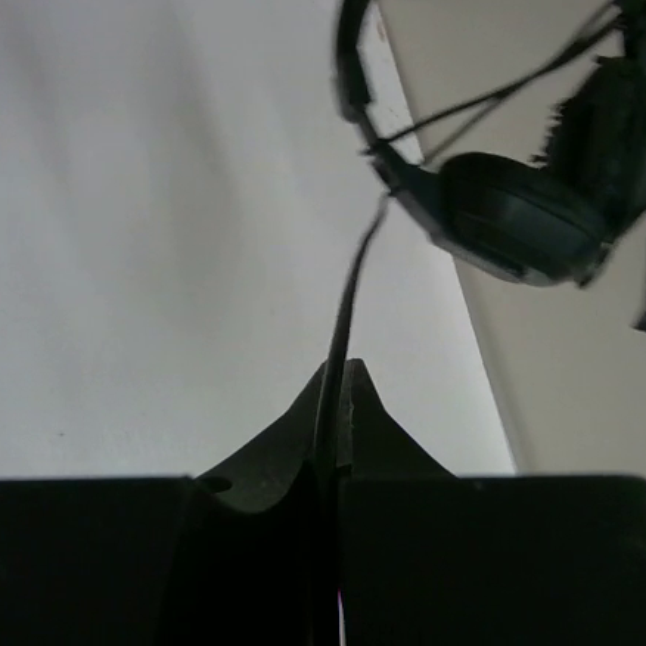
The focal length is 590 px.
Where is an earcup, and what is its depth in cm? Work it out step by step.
Pixel: (516, 217)
Endpoints: (445, 164), (588, 271)
Span in pixels = √((588 - 445)² + (271 - 164)²) = 179 px
Actual span ≈ 8.6 cm
Distance = focal length × actual span / span in pixels = 590 × 8.6 / 179 = 28.3 cm
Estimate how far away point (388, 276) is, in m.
0.68
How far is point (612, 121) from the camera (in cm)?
27.8
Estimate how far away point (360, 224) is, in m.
0.67
